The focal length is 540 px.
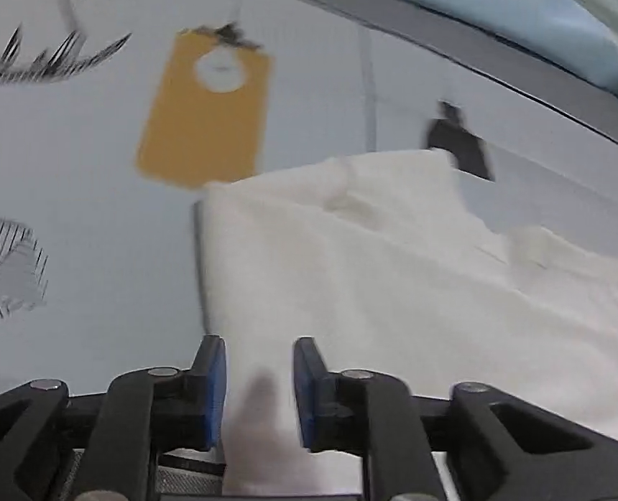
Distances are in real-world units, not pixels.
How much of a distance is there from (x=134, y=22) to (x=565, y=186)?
0.337m

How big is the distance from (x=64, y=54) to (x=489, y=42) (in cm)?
36.9

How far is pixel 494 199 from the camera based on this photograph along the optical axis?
0.343 m

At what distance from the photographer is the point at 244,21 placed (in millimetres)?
324

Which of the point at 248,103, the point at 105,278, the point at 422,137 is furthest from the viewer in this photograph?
the point at 422,137

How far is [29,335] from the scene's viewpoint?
189 mm

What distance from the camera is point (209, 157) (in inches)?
10.38

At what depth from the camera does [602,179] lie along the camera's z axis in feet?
1.401

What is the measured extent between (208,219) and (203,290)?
0.103 feet

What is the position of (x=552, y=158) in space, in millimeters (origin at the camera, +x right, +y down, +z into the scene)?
(201, -72, 403)

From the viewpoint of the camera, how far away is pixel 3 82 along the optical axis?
0.761 ft

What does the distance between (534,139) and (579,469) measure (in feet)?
1.266

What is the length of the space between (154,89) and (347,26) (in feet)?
0.557

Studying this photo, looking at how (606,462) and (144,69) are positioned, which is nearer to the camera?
(606,462)

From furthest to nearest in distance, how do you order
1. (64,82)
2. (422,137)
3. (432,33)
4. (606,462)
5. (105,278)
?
(432,33), (422,137), (64,82), (105,278), (606,462)

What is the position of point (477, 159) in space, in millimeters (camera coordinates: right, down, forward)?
(118, -62, 356)

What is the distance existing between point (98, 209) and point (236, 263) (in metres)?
0.067

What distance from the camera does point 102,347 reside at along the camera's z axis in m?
0.201

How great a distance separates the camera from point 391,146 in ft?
1.064

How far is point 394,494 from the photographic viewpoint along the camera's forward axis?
0.065 m

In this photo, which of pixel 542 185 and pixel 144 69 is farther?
pixel 542 185

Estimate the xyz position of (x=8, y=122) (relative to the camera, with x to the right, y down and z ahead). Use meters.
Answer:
(-0.144, -0.061, 0.224)

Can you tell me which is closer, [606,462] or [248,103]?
[606,462]
